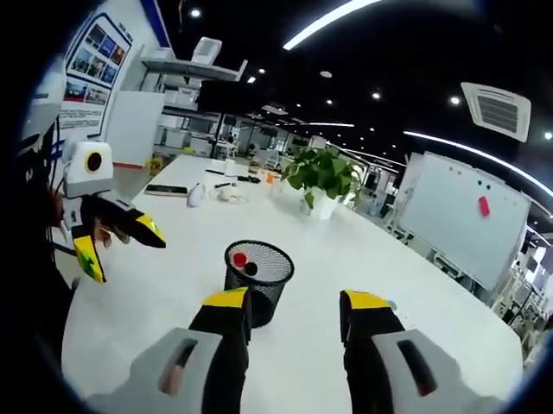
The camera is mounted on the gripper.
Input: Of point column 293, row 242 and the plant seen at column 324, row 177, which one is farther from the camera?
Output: the plant seen at column 324, row 177
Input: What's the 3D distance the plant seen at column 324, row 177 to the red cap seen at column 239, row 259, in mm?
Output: approx. 550 mm
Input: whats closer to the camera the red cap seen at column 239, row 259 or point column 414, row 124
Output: the red cap seen at column 239, row 259
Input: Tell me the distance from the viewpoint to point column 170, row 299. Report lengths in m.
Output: approx. 0.202 m
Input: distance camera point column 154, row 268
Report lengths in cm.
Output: approx. 23.7 cm
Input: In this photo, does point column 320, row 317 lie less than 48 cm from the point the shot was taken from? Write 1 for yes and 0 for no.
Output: 1
